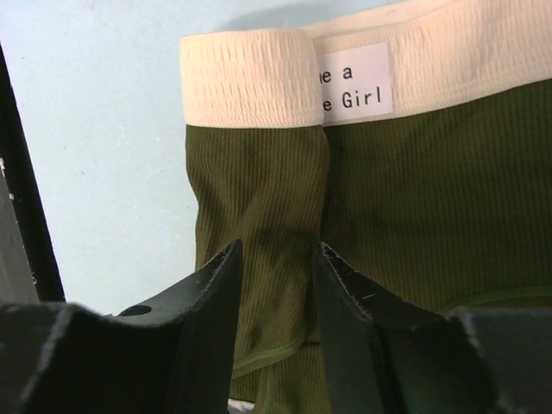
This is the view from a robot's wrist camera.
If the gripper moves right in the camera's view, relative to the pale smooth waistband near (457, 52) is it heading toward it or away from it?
Toward it
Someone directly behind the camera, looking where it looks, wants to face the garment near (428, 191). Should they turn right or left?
Right
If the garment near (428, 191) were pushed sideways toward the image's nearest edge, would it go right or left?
Right
